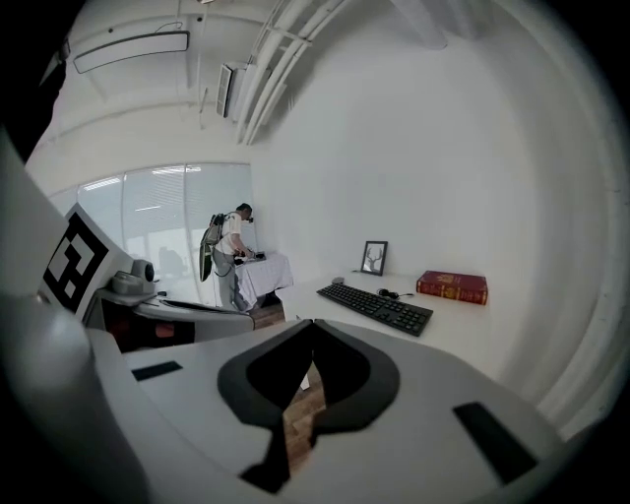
Input: What is the true 3D distance from point (266, 220) to the keyboard at (378, 308)? In metres, please. A rough figure will do. Just the number.
Output: 2.4
Input: What is the true 3D distance from point (265, 157) to point (285, 164)? In metres, please. A rough figure will do. Just the number.
Output: 1.0
Input: What is the true 3D distance from point (218, 254) to point (296, 170)? In metres, please. A rough figure will do. Just the number.
Output: 1.4
Input: What is the true 3D distance from point (397, 334) to point (257, 316)? In metres, please. A rough figure will do. Just the number.
Output: 1.9
Input: Is the keyboard at (378, 308) more remote from the camera than point (266, 220)? (yes/no)
Output: no
Input: From where the camera sits, does point (257, 316) lie nearer than point (296, 170)? (yes/no)
Output: no
Input: Please report the distance between the lens and point (285, 164). In metres, please. A rough figure will do. Just the number.
Output: 1.7
